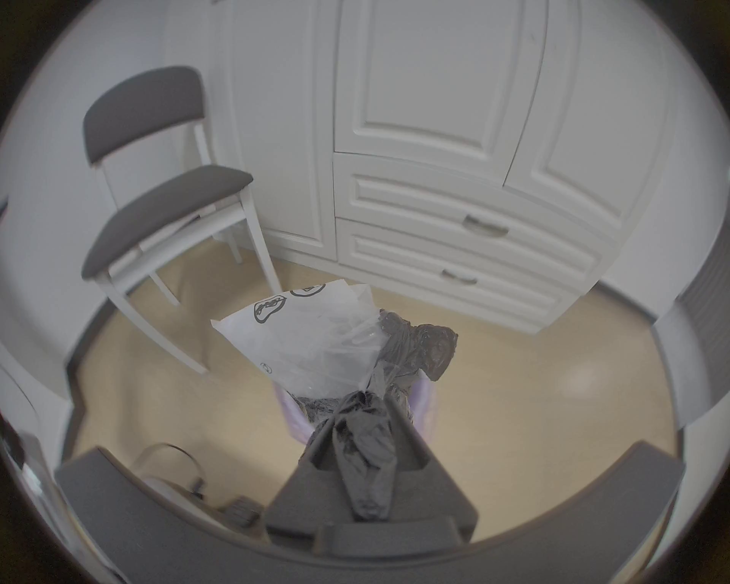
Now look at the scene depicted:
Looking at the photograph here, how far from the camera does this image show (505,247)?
1.405 feet

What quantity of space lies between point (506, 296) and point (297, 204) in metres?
0.717

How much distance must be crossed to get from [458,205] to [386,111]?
0.262m

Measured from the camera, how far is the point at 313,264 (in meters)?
0.759

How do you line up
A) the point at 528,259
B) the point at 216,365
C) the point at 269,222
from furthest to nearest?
1. the point at 269,222
2. the point at 216,365
3. the point at 528,259

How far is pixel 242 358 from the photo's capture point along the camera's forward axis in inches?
20.60

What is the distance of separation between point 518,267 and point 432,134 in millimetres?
397

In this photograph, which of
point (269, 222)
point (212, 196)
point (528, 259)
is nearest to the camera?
point (212, 196)

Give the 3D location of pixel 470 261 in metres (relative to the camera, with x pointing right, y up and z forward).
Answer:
(0.290, 0.088, 0.503)

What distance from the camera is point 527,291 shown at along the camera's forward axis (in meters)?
0.488

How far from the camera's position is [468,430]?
41.7 centimetres

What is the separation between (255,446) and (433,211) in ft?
2.395

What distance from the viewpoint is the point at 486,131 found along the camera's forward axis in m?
0.281

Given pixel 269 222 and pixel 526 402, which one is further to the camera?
pixel 269 222

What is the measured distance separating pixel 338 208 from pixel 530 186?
482mm

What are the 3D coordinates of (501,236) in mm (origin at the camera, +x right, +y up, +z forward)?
(334, 138, 415)

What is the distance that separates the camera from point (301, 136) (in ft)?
1.339

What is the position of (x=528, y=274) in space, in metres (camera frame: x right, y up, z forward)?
(0.453, 0.051, 0.452)

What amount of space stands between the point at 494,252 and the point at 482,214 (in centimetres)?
11.2

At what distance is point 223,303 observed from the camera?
64.5 cm

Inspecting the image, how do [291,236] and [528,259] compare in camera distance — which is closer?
[528,259]

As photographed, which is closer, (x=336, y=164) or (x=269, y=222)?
(x=336, y=164)

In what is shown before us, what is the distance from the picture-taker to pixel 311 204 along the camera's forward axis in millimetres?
556
